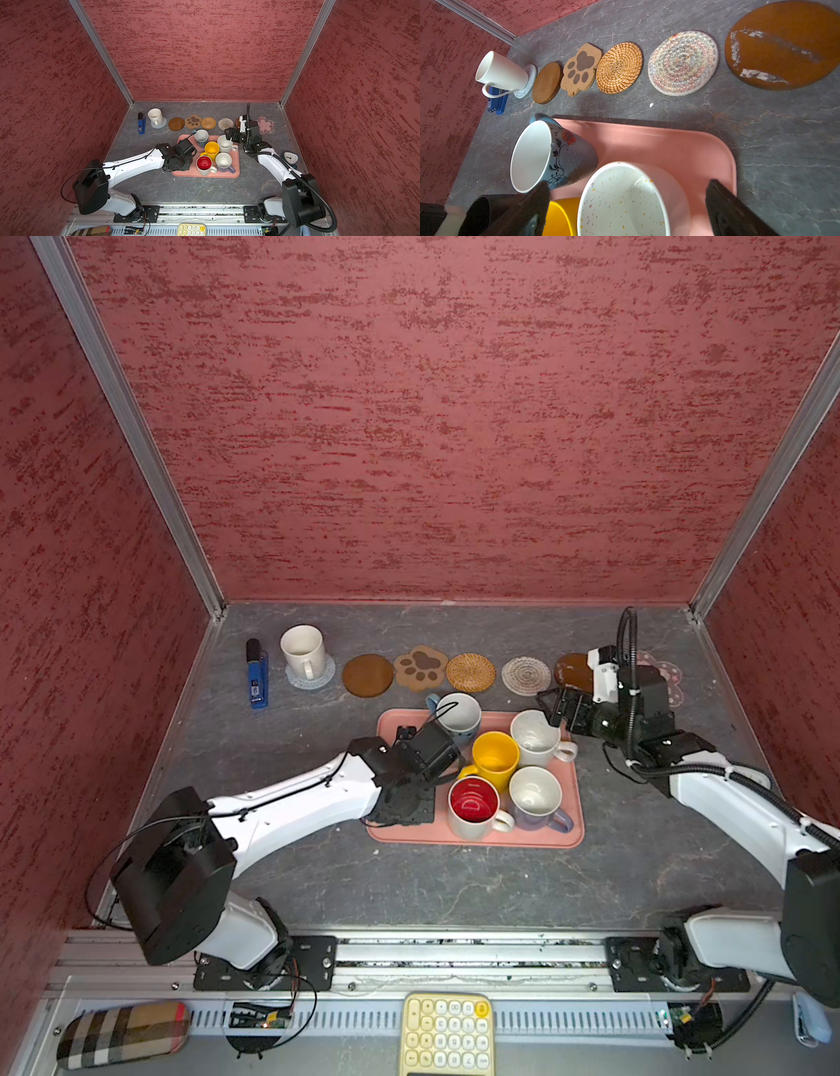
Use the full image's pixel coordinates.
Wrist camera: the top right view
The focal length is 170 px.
Input: What lateral and vertical jog brings the TCP onto the line toward the speckled cup at x=622, y=206 (meters)? Positive means right and down.
Output: -0.002, +0.126
Input: In the approach direction, what's the distance between the fingertips and the speckled cup at x=622, y=206 (meters)?
Output: 0.069
